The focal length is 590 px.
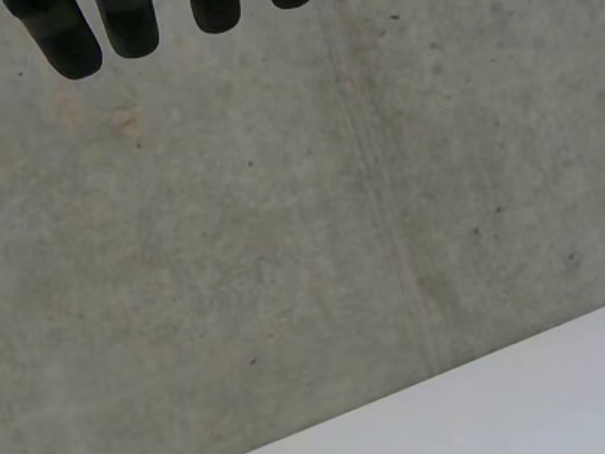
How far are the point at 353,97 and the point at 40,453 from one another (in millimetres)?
534

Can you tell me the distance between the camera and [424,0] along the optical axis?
679mm

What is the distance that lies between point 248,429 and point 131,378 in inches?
5.86

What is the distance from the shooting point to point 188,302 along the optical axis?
66.3 centimetres

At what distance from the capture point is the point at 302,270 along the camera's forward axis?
0.682 metres

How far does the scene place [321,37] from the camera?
663mm

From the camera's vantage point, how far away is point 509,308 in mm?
730

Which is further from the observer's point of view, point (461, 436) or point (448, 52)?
point (448, 52)

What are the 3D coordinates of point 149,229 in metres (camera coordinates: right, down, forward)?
(-0.170, 0.003, 0.650)

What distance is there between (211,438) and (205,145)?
0.339 meters

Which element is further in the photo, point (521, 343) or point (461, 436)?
point (521, 343)

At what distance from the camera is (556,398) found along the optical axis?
0.592 metres

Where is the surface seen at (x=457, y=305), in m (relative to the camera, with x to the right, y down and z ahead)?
(0.191, 0.097, 0.718)

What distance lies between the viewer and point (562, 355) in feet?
2.179

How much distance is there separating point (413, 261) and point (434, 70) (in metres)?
0.228

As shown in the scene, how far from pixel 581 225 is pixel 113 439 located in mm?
625

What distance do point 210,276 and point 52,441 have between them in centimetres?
25.4

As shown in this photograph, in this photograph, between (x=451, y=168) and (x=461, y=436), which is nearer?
(x=461, y=436)

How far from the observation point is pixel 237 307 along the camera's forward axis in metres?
0.673

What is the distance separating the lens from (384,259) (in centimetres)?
69.7

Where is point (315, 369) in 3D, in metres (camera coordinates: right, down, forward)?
(0.016, 0.170, 0.695)
